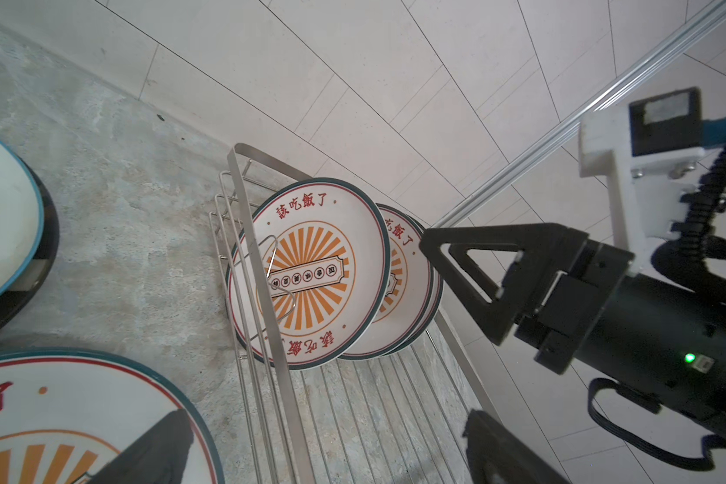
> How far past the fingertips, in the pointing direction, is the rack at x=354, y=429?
about 16.5 centimeters
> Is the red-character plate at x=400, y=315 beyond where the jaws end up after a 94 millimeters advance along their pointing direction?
yes
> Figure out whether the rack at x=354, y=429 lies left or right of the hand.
right
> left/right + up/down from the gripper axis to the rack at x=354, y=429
right by 3.6 centimeters, then down by 23.9 centimeters
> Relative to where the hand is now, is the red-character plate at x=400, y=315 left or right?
right
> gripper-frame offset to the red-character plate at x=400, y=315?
right by 8.3 centimeters, then down by 10.6 centimeters, then forward by 19.7 centimeters
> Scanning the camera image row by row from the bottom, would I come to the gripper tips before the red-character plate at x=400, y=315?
yes
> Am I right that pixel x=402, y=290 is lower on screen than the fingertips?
no
